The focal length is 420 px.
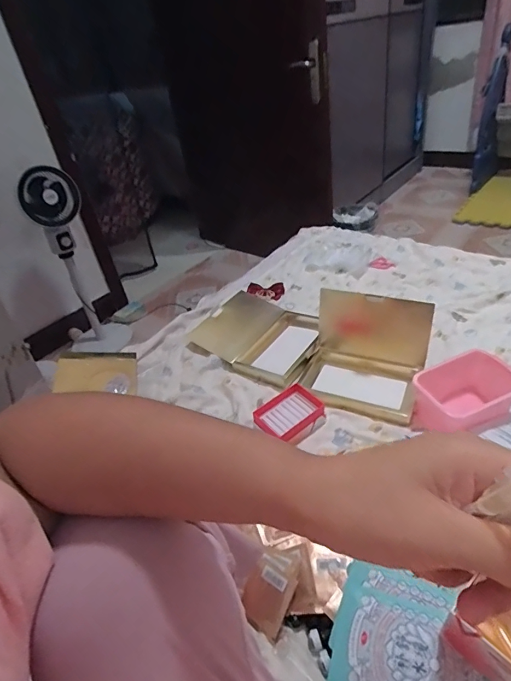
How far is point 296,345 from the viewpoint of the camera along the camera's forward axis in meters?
0.923

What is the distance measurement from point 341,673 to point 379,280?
89.3 centimetres

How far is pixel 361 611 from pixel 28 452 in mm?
457

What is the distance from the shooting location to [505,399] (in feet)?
2.198

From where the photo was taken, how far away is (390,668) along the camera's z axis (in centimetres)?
45.9

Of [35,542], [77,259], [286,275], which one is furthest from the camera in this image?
[77,259]

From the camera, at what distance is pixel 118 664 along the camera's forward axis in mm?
210

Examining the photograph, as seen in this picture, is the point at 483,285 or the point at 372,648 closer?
the point at 372,648

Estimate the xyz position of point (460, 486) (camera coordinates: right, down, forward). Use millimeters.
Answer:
(79, 56, 160)

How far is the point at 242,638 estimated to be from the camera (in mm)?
276

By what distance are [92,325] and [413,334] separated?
4.858ft

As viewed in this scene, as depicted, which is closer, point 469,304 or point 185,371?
point 185,371

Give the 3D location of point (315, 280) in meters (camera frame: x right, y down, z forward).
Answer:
(0.165, -0.167, 1.149)

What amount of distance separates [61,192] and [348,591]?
1324 mm

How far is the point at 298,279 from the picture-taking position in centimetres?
115.9

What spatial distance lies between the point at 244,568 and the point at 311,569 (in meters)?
0.128

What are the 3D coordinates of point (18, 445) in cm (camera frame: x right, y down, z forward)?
(-12.9, 5.7, 22.7)

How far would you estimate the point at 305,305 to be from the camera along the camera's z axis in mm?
1079

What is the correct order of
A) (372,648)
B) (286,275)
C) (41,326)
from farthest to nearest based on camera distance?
1. (41,326)
2. (286,275)
3. (372,648)

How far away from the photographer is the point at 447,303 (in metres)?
1.004

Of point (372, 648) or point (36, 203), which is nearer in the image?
point (372, 648)

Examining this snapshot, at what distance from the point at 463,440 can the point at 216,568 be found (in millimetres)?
194

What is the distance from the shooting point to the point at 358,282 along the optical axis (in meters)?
1.137
